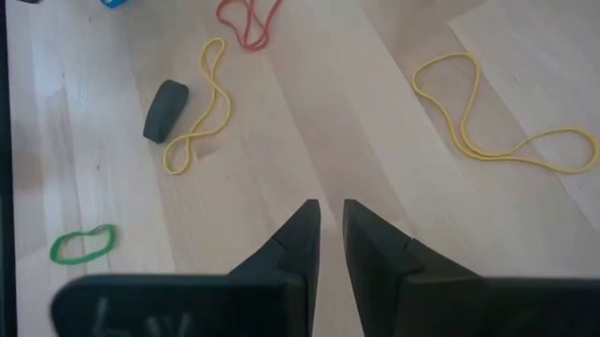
Depth to the point at [412, 160], please. (in centimetres)
21.9
Depth to the point at [89, 39], please. (in centimetres)
36.2
Depth to the point at [438, 118], please. (in centimetres)
22.1
Depth to the point at [442, 86], please. (in centimetres)
22.5
Depth to the point at [405, 152], please. (in centimetres)
22.2
Depth to the point at [162, 89], please. (in centimetres)
28.2
